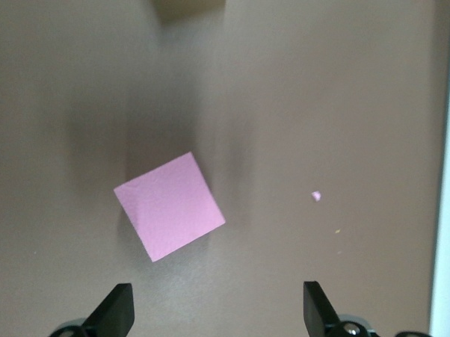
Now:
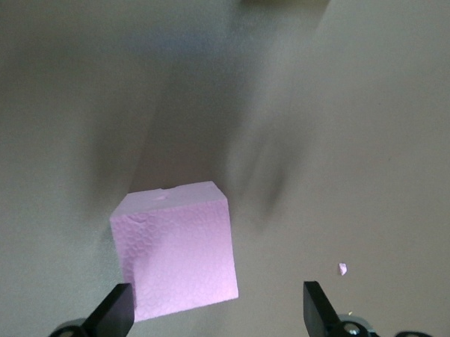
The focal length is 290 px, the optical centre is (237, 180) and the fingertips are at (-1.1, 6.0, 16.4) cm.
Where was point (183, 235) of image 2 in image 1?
[168, 187]
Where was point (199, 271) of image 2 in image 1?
[190, 210]
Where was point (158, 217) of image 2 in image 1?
[147, 179]
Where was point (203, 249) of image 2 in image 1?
[187, 194]
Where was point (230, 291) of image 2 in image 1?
[218, 220]
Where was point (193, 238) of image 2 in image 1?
[176, 188]
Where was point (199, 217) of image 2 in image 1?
[175, 170]
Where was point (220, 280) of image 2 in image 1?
[207, 213]
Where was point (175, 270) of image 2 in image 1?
[172, 214]
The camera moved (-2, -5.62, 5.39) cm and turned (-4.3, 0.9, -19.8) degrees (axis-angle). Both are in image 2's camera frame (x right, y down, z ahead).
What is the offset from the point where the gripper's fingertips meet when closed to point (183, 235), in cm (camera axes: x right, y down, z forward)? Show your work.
In image 1: (168, 187)
Lens distortion: small
With the camera's turn undone = (168, 187) rotated by (4.3, -0.9, 19.8) degrees = (168, 141)
Disparity in y = 141 - 235 = -94 px
Pixels from centre = 141 - 180 = -39 px
Depth = (focal length * move down - pixels from centre * move ahead) / disparity = (290 * (-5.62) - (-39) * 5.39) / (-94) = (-1629.8 - (-210.21)) / (-94) = -1419.59 / (-94) = 15.1 cm
Right of the camera = (x - centre x) * depth / focal length = (183 - 237) * 15.1 / 290 = -2.8 cm
Down from the camera = (y - centre y) * depth / focal length = (235 - 180) * 15.1 / 290 = 2.9 cm
From the fingertips = (right, down, depth) - fingertips = (-2.8, 2.9, 15.1) - (-1.1, 6.0, 16.4) = (-1.7, -3.1, -1.3) cm
Between the fingers? no
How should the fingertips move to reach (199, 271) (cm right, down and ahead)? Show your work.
In image 1: (190, 210)
Lens distortion: small
With the camera's turn undone = (190, 210) rotated by (4.3, -0.9, 19.8) degrees = (182, 170)
Disparity in y = 170 - 271 = -101 px
Pixels from centre = 170 - 180 = -10 px
Depth = (focal length * move down - pixels from centre * move ahead) / disparity = (290 * (-5.62) - (-10) * 5.39) / (-101) = (-1629.8 - (-53.9)) / (-101) = -1575.9 / (-101) = 15.6 cm
Right of the camera = (x - centre x) * depth / focal length = (199 - 237) * 15.6 / 290 = -2.0 cm
Down from the camera = (y - centre y) * depth / focal length = (271 - 180) * 15.6 / 290 = 4.9 cm
From the fingertips = (right, down, depth) - fingertips = (-2.0, 4.9, 15.6) - (-1.1, 6.0, 16.4) = (-0.9, -1.1, -0.8) cm
Between the fingers? maybe
